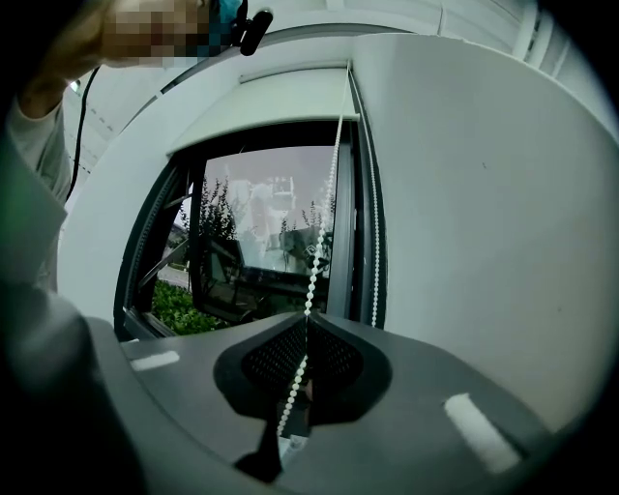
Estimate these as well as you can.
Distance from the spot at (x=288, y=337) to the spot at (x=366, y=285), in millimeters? Roughly 136 millimeters
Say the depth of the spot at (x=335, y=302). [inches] Roughly 8.7 inches
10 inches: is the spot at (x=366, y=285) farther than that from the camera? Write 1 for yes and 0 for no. 0
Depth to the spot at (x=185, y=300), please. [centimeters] Roughly 77.2 centimeters
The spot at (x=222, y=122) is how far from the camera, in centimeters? Roughly 34.3 centimeters
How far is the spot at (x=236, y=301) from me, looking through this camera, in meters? Roughly 0.551 meters
